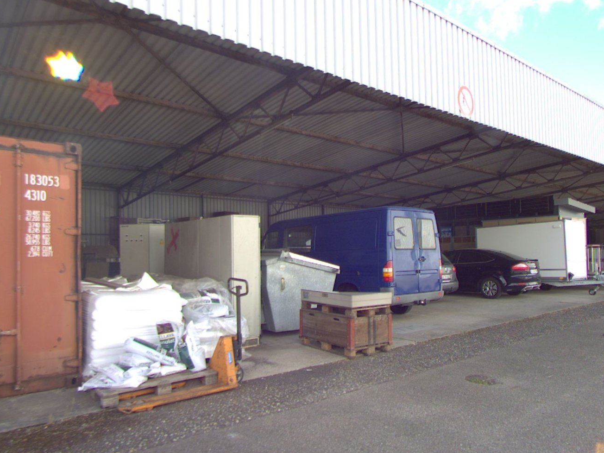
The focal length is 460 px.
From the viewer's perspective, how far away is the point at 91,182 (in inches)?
703

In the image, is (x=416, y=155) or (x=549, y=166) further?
(x=549, y=166)

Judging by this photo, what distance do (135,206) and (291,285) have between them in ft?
43.6

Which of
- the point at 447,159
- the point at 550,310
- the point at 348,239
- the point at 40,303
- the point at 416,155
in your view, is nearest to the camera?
the point at 40,303

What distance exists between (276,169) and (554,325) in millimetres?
11972

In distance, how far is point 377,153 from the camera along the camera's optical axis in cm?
1734

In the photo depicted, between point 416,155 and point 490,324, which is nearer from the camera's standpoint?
point 490,324

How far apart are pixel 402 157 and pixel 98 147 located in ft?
34.1

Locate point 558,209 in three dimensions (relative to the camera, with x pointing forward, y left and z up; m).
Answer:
(16.91, -9.33, 0.58)

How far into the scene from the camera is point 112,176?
17.4 metres

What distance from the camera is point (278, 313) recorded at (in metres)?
7.63

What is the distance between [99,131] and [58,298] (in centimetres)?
906

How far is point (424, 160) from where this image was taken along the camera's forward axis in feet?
61.8

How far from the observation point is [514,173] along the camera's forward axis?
71.1ft

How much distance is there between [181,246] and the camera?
27.5ft

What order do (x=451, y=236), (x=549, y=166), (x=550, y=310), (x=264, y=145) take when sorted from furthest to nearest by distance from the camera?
(x=549, y=166), (x=451, y=236), (x=264, y=145), (x=550, y=310)

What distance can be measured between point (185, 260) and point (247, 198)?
14.6 m

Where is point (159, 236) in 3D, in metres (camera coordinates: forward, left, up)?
(9.61, 3.00, -0.20)

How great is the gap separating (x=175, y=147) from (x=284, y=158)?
13.8ft

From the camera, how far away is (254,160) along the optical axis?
1682 centimetres

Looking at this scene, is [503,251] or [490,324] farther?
[503,251]

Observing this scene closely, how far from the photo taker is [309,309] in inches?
278

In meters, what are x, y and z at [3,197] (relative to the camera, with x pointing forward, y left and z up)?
(4.62, 3.03, 0.29)
